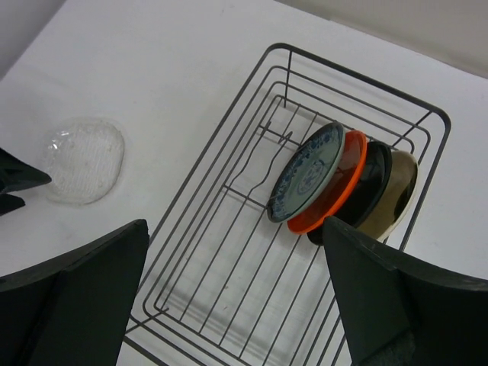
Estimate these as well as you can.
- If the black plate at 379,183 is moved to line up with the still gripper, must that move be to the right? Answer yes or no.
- no
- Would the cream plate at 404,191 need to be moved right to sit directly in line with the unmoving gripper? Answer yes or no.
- no
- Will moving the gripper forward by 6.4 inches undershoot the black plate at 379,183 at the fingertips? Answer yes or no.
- no
